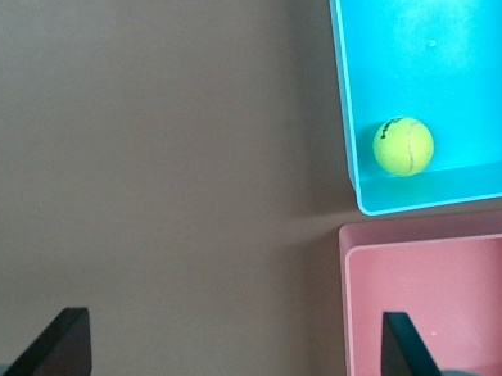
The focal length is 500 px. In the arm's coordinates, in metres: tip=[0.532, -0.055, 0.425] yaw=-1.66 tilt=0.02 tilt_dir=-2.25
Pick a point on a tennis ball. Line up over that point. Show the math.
Tennis ball: at (402, 145)
Spot straight below the gripper: (255, 147)
Offset right in the image ≈ 0.158 m
Offset up in the image ≈ 0.007 m
Image right, in the arm's axes = (cos(yaw), sin(yaw)) = (cos(-1.66), sin(-1.66)) = (-0.089, -0.996)
Image up, in the arm's axes = (-sin(yaw), cos(yaw)) = (0.996, -0.089)
Move = offset right · image right + offset up · image up = 0.158 · (-0.089, -0.996) + 0.007 · (0.996, -0.089) = (-0.007, -0.158) m
New position = tip + move = (0.532, -0.055) + (-0.007, -0.158) = (0.525, -0.213) m
Length of the move = √((-0.007)² + (-0.158)²) = 0.158 m
Lined up before moving (within 0.02 m)? 0.158 ≥ 0.02, so no
